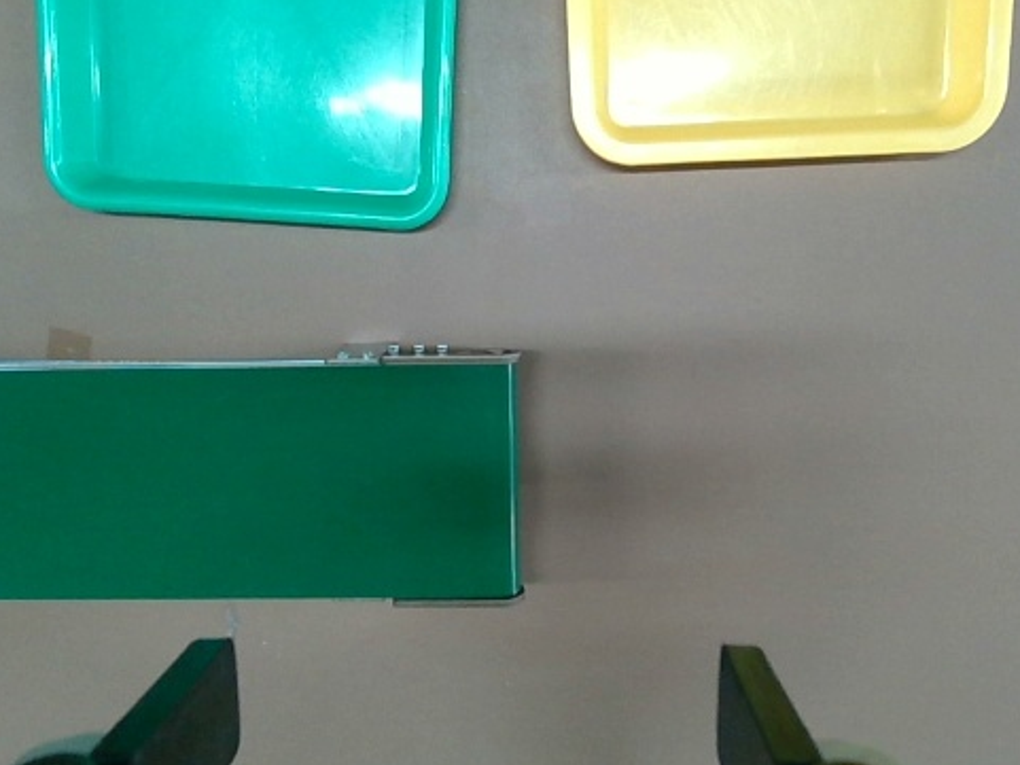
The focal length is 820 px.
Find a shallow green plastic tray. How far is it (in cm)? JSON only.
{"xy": [249, 9], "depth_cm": 51.5}
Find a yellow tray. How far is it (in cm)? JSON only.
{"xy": [772, 5], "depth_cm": 51.1}
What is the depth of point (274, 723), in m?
0.61
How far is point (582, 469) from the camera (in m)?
0.57
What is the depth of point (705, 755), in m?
0.61
